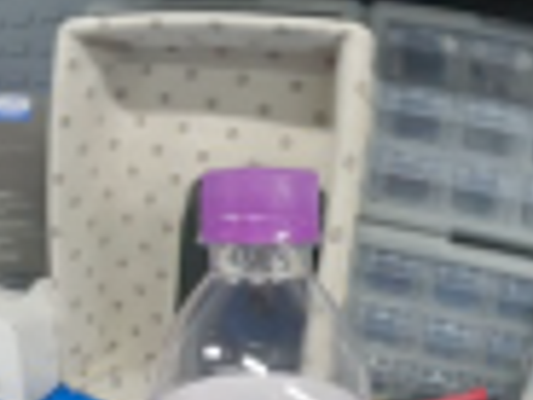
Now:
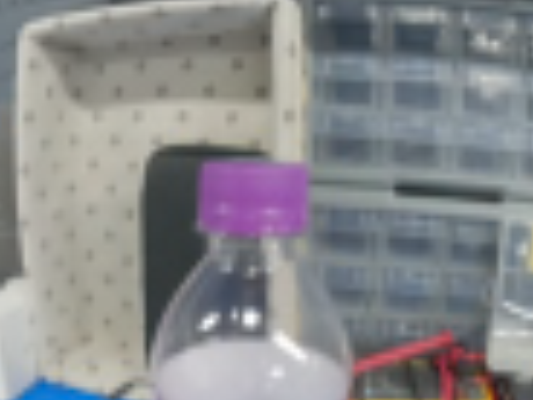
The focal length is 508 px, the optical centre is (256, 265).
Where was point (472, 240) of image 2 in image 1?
[521, 299]
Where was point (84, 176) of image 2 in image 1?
[121, 183]
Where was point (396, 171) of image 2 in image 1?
[454, 218]
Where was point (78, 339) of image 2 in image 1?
[104, 347]
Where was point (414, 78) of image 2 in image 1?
[485, 122]
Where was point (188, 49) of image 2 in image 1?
[244, 62]
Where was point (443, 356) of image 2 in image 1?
out of view
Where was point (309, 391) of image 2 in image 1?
moved
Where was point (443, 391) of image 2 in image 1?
out of view
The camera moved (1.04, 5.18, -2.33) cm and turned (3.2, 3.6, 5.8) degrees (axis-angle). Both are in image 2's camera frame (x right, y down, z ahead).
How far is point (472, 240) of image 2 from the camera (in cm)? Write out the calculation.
In image 1: (521, 299)
Lens distortion: too large to triangulate
Depth: about 43.1 cm
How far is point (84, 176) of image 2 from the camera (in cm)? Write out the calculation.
In image 1: (121, 183)
Lens distortion: too large to triangulate
Depth: about 48.8 cm
